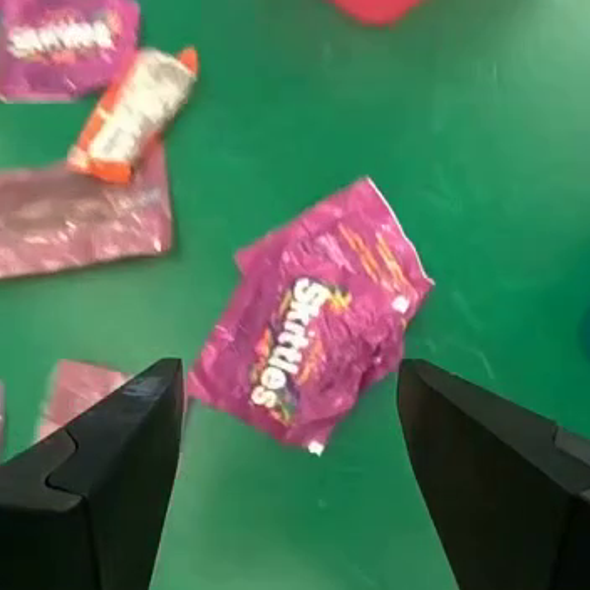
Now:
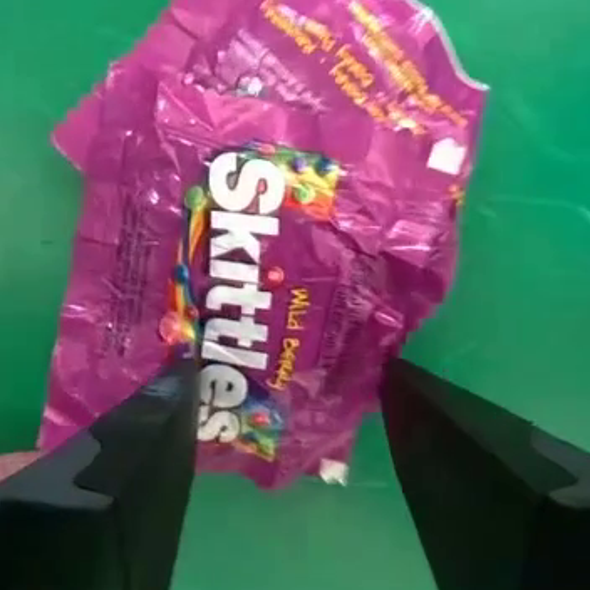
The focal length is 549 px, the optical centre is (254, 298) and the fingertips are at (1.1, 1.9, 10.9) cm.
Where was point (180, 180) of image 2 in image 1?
[283, 285]
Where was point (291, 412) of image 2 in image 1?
[303, 400]
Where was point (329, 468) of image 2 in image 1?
[314, 446]
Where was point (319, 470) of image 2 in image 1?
[309, 445]
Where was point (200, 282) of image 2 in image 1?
[278, 329]
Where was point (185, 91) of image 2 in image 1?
[296, 250]
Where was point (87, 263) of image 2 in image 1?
[234, 306]
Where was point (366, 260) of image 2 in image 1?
[352, 338]
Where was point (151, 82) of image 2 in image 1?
[283, 244]
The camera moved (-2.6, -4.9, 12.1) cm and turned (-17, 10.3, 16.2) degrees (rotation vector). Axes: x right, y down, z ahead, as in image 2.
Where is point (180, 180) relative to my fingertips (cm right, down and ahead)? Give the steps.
In image 1: (283, 285)
Lens distortion: small
Corrected for the turn = (283, 285) rotated by (17, -10.3, -16.2) degrees = (154, 123)
Parallax in y = 123 - 180 = -57 px
Pixels from centre = 123 - 298 = -175 px
Depth = (focal length · move down - pixels from centre · move ahead) / parallax = (549 · (-4.9) - (-175) · 12.1) / (-57) = (-2690.1 - (-2117.5)) / (-57) = -572.6 / (-57) = 10.0 cm
Right of the camera = (x - centre x) · depth / focal length = (180 - 254) · 10.0 / 549 = -1.3 cm
Down from the camera = (y - centre y) · depth / focal length = (180 - 298) · 10.0 / 549 = -2.1 cm
Offset = (right, down, depth) - fingertips = (-1.3, -2.1, 10.0) - (1.1, 1.9, 10.9) = (-2.4, -4.0, -0.9) cm
Is that point where the fingertips would close? no
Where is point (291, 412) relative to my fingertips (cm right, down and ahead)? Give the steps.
In image 1: (303, 400)
Lens distortion: small
Corrected for the turn = (303, 400) rotated by (17, -10.3, -16.2) degrees = (208, 234)
Parallax in y = 234 - 412 = -178 px
Pixels from centre = 234 - 298 = -64 px
Depth = (focal length · move down - pixels from centre · move ahead) / parallax = (549 · (-4.9) - (-64) · 12.1) / (-178) = (-2690.1 - (-774.4)) / (-178) = -1915.7 / (-178) = 10.8 cm
Right of the camera = (x - centre x) · depth / focal length = (291 - 254) · 10.8 / 549 = 0.7 cm
Down from the camera = (y - centre y) · depth / focal length = (412 - 298) · 10.8 / 549 = 2.2 cm
Offset = (right, down, depth) - fingertips = (0.7, 2.2, 10.8) - (1.1, 1.9, 10.9) = (-0.4, 0.3, -0.1) cm
Is that point where the fingertips would close? yes
